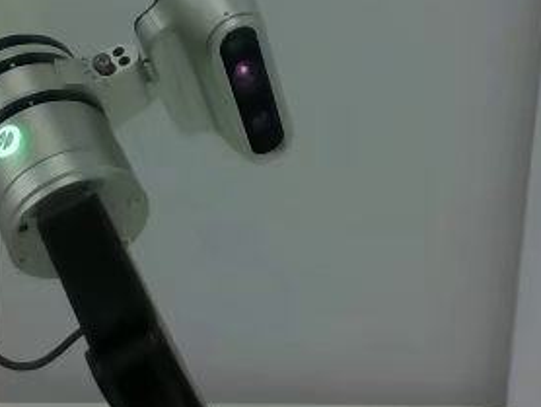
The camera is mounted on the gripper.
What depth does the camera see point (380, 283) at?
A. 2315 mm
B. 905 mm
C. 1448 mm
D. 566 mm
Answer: B.
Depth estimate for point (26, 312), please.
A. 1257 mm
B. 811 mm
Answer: B.
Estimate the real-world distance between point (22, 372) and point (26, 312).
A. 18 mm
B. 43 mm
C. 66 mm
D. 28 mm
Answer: B.
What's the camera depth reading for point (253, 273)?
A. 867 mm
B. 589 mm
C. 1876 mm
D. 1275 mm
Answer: A.
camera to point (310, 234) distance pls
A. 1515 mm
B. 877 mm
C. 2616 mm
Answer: B.
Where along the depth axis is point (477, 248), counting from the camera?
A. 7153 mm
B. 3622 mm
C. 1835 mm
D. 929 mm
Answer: D.
